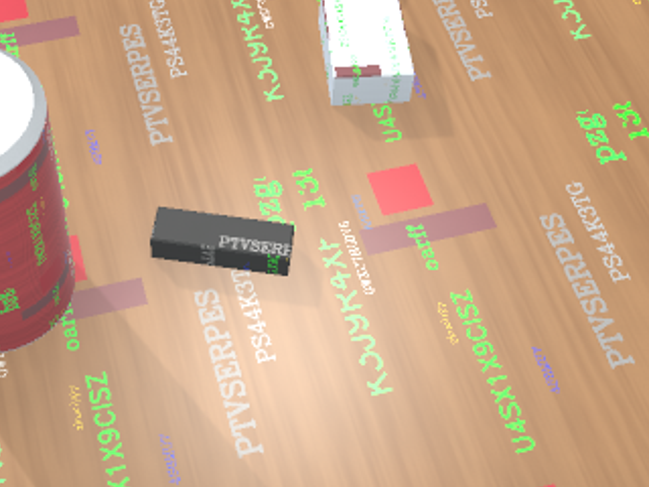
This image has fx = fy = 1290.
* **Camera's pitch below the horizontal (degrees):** 57
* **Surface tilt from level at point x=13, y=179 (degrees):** 89
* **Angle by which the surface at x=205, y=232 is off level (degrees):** 0
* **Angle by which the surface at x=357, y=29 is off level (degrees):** 0
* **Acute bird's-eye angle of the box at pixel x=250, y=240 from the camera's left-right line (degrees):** 7
